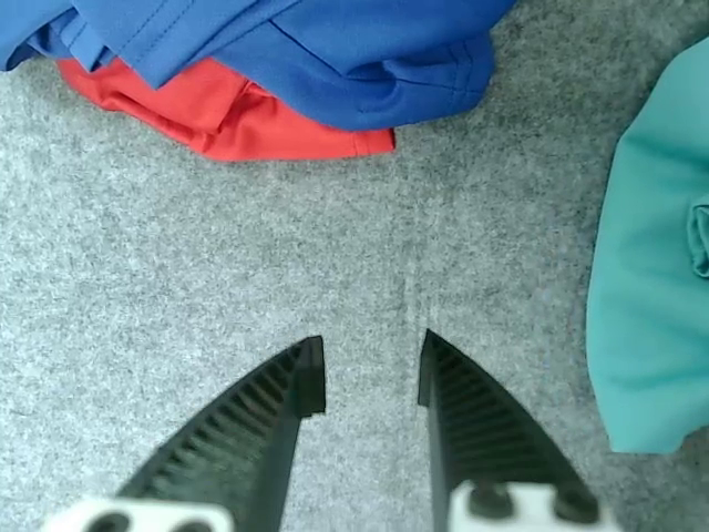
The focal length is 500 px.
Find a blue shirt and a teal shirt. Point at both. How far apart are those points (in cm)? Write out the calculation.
Blue shirt: pixel (311, 45), depth ~ 17.6 cm
Teal shirt: pixel (654, 276), depth ~ 21.4 cm
Difference in the image plane ~ 16.4 cm
Depth difference = 21.4 - 17.6 = 3.8 cm
Straight-line distance = sqrt(difference in the image plane**2 + depth difference**2) = sqrt(16.4**2 + 3.8**2) = 16.8 cm
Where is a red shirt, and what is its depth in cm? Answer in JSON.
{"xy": [244, 122], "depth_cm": 22.1}
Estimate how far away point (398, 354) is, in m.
0.246
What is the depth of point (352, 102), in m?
0.199
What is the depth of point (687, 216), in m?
0.210
